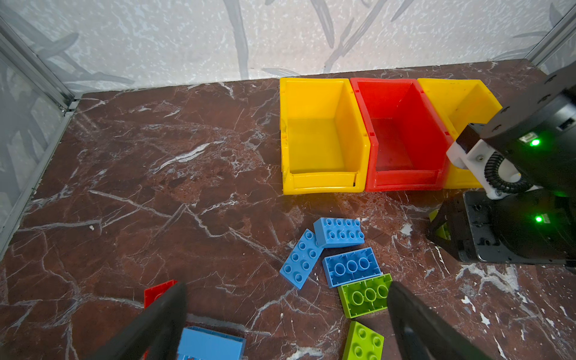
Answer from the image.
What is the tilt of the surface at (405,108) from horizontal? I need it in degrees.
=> Approx. 85°
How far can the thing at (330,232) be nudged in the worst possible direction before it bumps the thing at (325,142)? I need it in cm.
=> Approx. 3.9 cm
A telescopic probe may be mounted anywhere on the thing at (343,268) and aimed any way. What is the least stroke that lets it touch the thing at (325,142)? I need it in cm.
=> Approx. 7.2 cm
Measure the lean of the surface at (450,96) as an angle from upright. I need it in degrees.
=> Approx. 2°
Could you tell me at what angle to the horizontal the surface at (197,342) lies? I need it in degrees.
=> Approx. 2°
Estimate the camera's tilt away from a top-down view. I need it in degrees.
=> Approx. 31°
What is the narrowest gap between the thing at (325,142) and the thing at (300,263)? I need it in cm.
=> Approx. 4.9 cm
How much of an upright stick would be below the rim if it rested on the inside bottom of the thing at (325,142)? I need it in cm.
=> Approx. 7.7 cm
